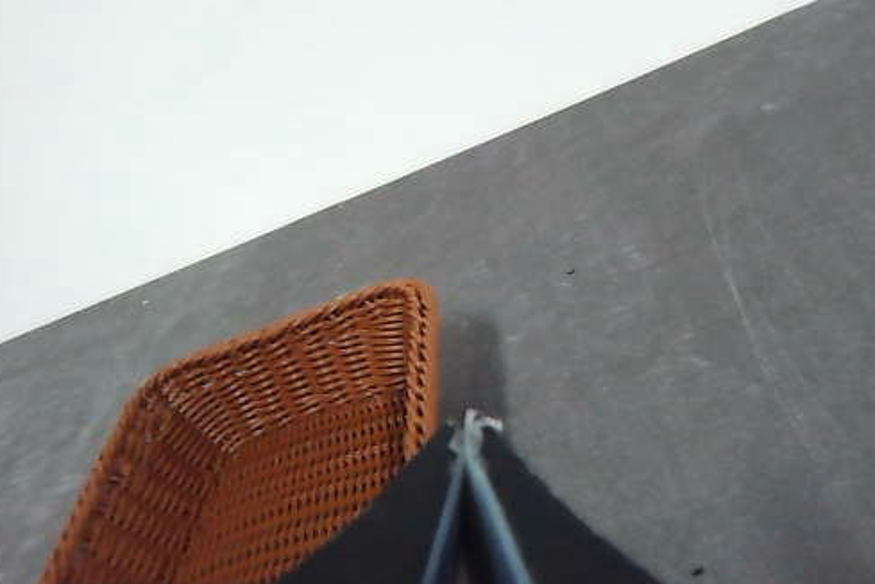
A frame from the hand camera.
How distant is the wicker basket located at 254,446 from the gripper fingertips, in millimeters? A rough figure will do.

371

